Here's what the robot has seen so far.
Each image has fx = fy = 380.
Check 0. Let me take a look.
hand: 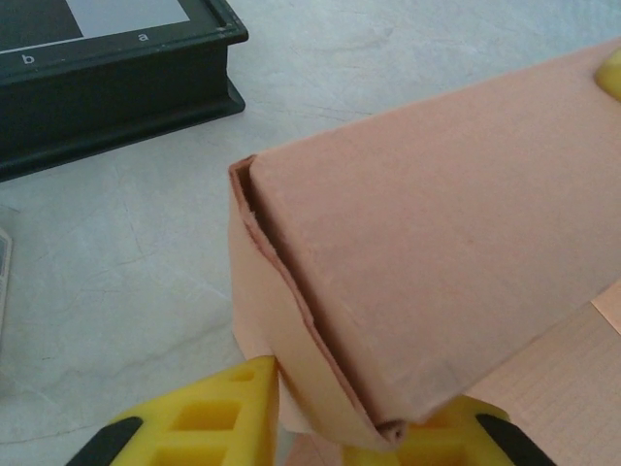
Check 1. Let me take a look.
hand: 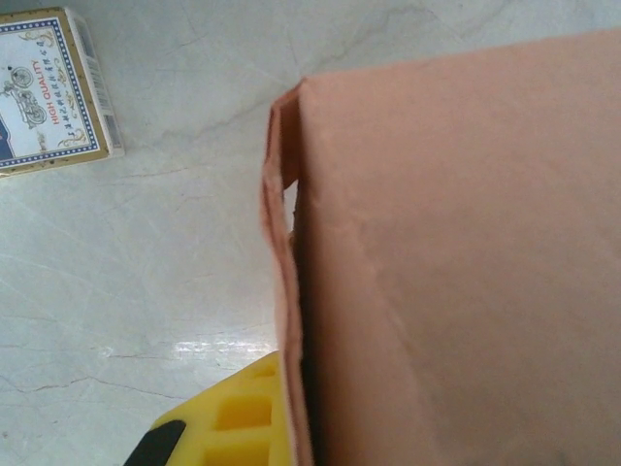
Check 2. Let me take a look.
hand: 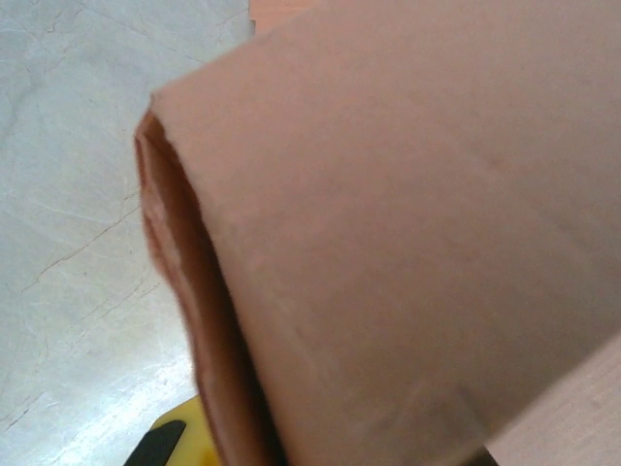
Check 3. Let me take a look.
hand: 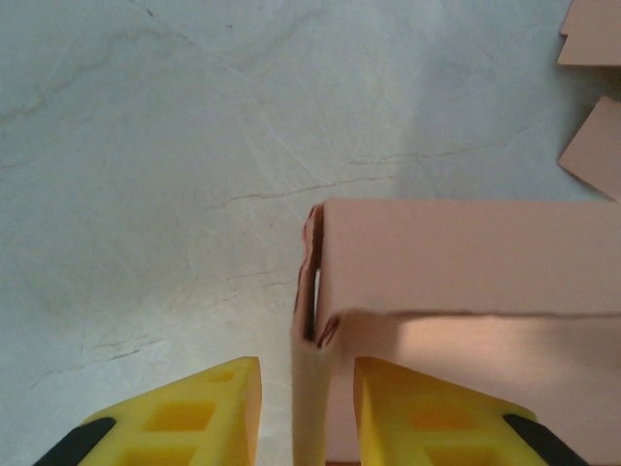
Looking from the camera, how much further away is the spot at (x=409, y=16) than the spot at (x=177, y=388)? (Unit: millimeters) Approx. 75 mm
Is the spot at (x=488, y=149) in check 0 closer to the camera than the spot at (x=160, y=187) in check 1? Yes
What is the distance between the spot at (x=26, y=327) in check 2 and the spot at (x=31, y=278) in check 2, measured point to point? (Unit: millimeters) Approx. 21 mm
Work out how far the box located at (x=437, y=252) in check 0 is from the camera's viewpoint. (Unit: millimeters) Approx. 52 mm
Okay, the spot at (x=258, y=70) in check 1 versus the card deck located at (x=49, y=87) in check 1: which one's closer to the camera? The card deck located at (x=49, y=87) in check 1
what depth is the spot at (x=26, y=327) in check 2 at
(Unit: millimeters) Approx. 157 mm
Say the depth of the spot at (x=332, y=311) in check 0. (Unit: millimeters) Approx. 49 mm
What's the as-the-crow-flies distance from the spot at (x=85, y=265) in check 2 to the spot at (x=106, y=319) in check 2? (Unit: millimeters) Approx. 28 mm
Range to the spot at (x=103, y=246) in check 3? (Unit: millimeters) Approx. 120 mm
